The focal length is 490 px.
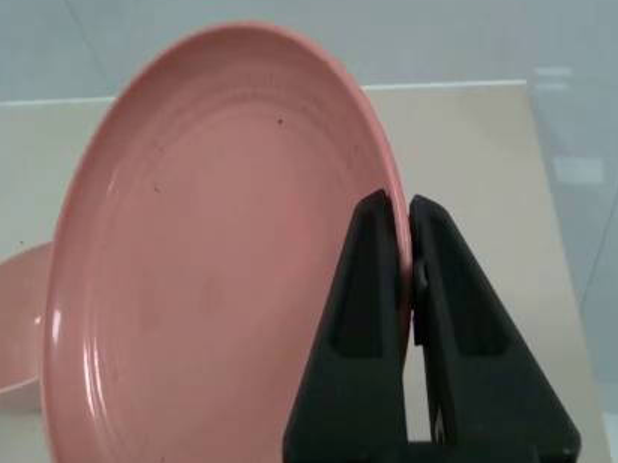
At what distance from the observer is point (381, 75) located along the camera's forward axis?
0.679 metres

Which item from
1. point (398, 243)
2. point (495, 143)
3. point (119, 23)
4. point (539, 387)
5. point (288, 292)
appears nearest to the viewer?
point (539, 387)

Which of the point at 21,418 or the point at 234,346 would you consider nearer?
the point at 234,346

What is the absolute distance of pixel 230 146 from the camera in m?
0.172

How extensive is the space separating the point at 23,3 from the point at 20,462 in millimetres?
635

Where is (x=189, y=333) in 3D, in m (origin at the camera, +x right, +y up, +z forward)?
(-0.042, -0.036, 0.179)

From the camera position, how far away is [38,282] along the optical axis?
1.456 feet

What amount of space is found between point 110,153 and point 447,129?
47.3 cm

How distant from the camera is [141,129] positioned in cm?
18.7

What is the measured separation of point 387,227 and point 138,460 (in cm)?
12.8

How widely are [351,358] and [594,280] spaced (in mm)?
982

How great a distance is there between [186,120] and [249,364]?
0.088 metres

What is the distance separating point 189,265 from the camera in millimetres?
182

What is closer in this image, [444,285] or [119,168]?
[444,285]

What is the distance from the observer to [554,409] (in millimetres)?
65

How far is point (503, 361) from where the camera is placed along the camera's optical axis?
2.88 inches

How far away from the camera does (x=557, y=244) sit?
416mm

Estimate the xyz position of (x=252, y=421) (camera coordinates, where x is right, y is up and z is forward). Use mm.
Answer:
(-17, -58, 154)

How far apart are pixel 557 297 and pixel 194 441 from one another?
31.9 cm

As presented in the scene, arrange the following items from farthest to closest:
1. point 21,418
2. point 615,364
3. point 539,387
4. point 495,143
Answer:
point 615,364 > point 495,143 > point 21,418 > point 539,387

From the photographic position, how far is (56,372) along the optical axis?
191mm

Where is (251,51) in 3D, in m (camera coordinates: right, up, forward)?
(-0.018, 0.057, 0.156)
